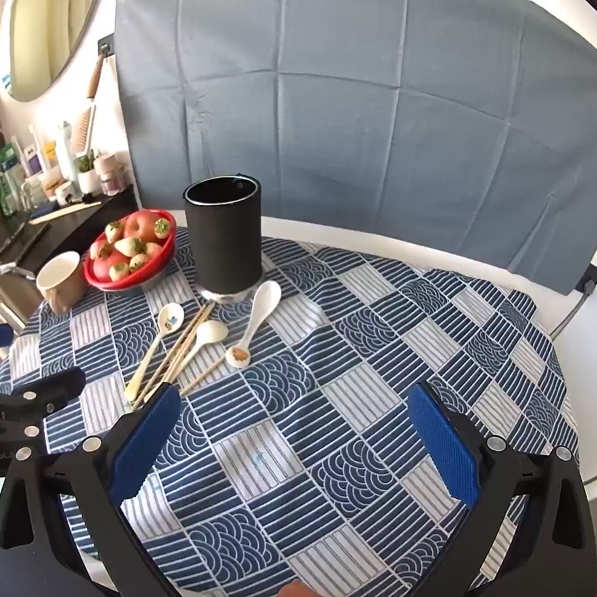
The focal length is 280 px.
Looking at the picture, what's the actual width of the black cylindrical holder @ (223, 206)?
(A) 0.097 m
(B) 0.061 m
(A)
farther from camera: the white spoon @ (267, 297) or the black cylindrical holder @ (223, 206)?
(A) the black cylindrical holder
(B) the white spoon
(B)
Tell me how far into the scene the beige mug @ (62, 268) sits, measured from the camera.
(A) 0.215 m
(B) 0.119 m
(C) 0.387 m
(C)
